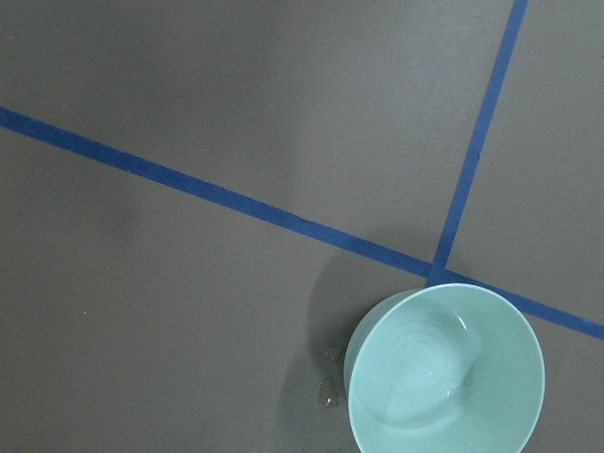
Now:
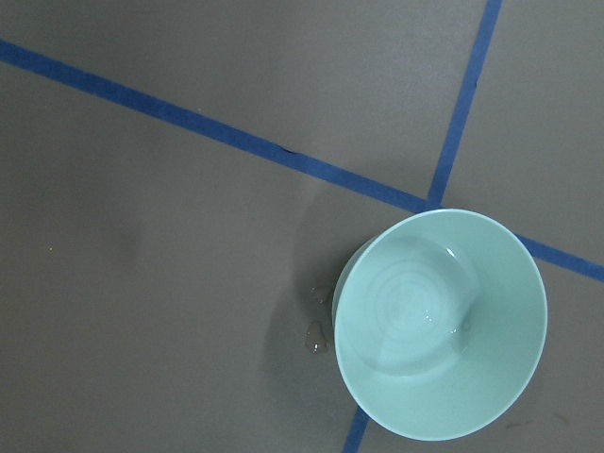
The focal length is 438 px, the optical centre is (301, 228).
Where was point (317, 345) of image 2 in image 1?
[329, 400]
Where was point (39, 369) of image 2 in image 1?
[73, 423]
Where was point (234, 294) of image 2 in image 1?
[253, 353]
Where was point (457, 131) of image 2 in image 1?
[461, 200]
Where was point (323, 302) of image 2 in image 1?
[335, 360]
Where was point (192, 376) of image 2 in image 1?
[214, 429]
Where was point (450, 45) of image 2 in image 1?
[455, 121]
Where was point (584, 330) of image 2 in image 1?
[580, 384]
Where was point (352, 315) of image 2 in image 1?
[362, 373]
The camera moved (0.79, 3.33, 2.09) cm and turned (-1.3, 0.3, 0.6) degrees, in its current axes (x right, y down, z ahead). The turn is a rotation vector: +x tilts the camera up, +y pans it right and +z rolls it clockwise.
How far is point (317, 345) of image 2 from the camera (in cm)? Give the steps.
Match in image 1: (329, 400)
Lens distortion: small
Without the rotation = (329, 400) rotated by (1.3, -0.3, -0.6) degrees = (328, 388)
Disparity in y = 388 - 345 = 43 px
Pixels from centre = 388 - 228 = 160 px
Depth = (focal length * move down - pixels from centre * move ahead) / disparity = (438 * 3.33 - 160 * 2.09) / 43 = (1458.54 - 334.4) / 43 = 1124.14 / 43 = 26.1 cm
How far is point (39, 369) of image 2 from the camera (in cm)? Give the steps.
Match in image 1: (73, 423)
Lens distortion: small
Without the rotation = (73, 423) rotated by (1.3, -0.3, -0.6) degrees = (74, 414)
Disparity in y = 414 - 369 = 45 px
Pixels from centre = 414 - 228 = 186 px
Depth = (focal length * move down - pixels from centre * move ahead) / disparity = (438 * 3.33 - 186 * 2.09) / 45 = (1458.54 - 388.74) / 45 = 1069.8 / 45 = 23.8 cm
